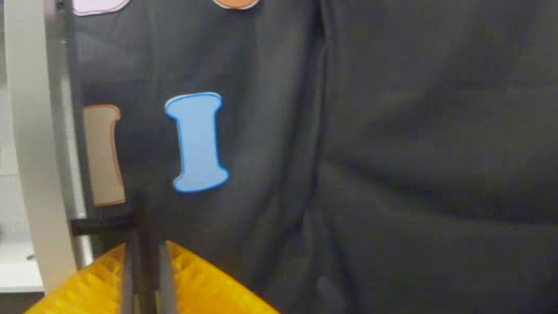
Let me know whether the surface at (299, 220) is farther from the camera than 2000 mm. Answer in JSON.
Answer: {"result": false}
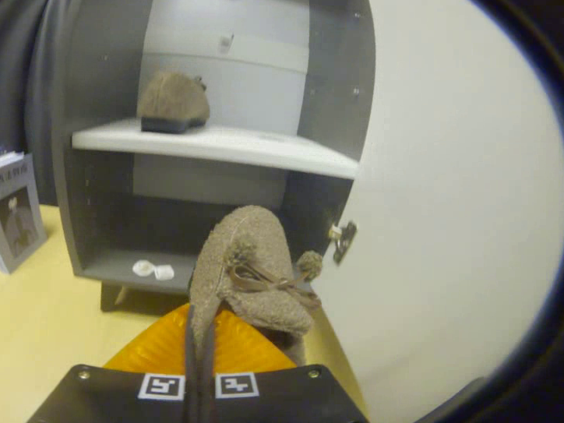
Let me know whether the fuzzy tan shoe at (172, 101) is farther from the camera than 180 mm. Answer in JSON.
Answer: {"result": true}
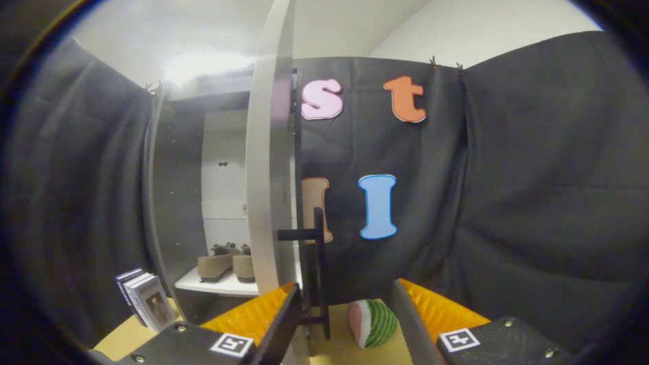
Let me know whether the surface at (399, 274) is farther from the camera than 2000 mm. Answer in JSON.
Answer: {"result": false}
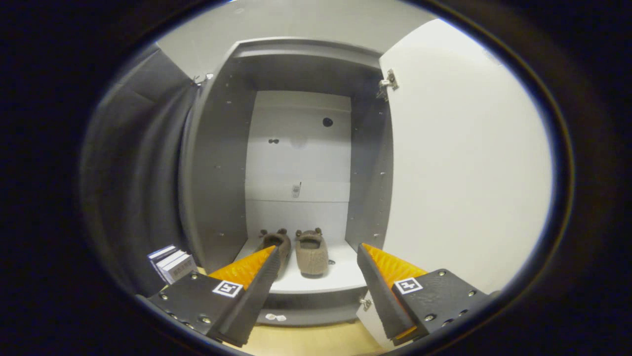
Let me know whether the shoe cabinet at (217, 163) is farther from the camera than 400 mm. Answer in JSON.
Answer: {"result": false}
